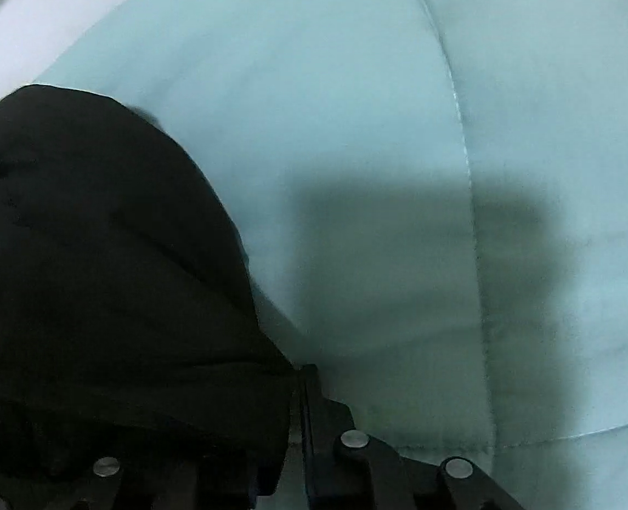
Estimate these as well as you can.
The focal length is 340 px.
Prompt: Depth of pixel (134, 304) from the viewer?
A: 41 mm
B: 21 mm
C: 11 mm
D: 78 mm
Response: D

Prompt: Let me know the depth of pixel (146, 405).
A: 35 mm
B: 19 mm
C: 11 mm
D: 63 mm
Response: D

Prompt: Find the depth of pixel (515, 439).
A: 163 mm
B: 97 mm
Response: B

